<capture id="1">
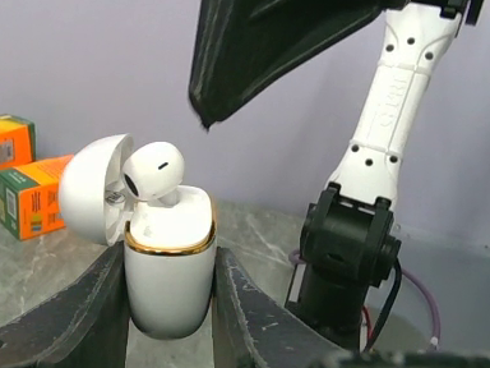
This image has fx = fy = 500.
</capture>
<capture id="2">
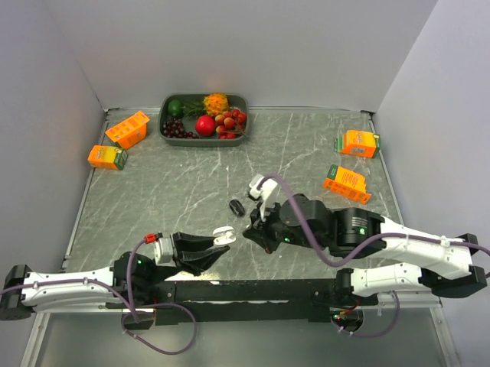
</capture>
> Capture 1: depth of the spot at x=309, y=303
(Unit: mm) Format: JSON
{"answer_mm": 517}
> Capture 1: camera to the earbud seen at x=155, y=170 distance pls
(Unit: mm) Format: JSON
{"answer_mm": 135}
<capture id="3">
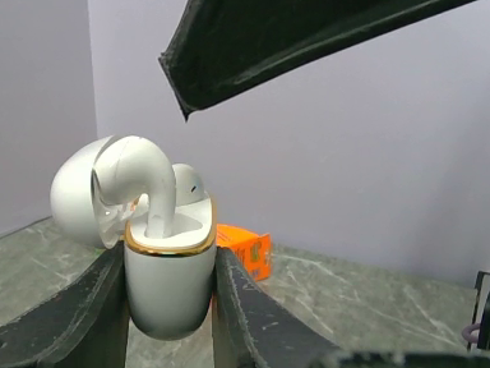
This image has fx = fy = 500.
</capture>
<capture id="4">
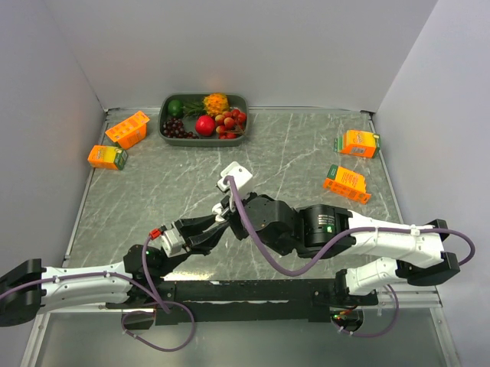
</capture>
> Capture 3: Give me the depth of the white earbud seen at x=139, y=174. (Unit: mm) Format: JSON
{"answer_mm": 113}
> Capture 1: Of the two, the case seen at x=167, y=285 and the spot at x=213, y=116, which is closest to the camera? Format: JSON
{"answer": "case seen at x=167, y=285"}
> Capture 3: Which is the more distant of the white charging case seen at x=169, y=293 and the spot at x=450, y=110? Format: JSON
{"answer": "spot at x=450, y=110"}
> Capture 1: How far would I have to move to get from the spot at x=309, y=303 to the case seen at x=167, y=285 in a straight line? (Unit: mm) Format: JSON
{"answer_mm": 423}
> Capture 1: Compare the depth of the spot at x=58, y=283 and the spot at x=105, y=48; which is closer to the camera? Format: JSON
{"answer": "spot at x=58, y=283"}
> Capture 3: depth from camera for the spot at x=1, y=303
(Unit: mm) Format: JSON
{"answer_mm": 626}
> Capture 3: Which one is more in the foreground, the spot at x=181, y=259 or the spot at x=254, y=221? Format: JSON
{"answer": "spot at x=181, y=259"}
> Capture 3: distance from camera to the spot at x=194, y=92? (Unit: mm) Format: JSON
{"answer_mm": 115}
